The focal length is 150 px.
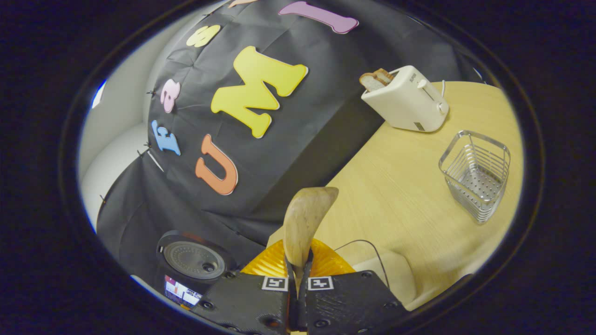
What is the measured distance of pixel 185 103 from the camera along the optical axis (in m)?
0.523

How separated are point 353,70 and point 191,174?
40.32 inches

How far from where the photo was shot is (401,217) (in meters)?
0.253

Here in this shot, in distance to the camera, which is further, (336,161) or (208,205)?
(208,205)

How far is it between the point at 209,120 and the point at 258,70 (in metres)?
0.341

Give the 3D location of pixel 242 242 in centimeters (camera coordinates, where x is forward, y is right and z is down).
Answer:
(98.8, -39.0, 50.6)

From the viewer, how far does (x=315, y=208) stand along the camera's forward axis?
96mm

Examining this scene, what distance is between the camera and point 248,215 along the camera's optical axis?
0.887m

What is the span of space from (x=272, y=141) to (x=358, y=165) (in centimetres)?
35.0

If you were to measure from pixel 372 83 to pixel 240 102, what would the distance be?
0.475 m

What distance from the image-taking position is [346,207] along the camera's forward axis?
45.0 centimetres

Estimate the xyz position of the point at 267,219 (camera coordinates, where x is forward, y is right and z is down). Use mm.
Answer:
(896, -175, 267)

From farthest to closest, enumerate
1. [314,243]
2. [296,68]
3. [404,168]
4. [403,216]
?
[296,68] → [404,168] → [403,216] → [314,243]

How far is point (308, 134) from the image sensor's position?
1.789 ft

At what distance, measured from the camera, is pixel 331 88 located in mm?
418

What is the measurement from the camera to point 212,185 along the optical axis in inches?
31.68

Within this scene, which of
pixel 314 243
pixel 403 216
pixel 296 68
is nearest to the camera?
pixel 314 243

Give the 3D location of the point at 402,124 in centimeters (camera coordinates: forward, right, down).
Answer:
(33.2, 30.8, -18.5)

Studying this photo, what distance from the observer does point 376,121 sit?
1.557 feet

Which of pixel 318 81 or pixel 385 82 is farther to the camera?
pixel 318 81

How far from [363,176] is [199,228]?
1025mm

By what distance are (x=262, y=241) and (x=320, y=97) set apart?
1092 millimetres

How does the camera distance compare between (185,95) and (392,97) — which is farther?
(185,95)
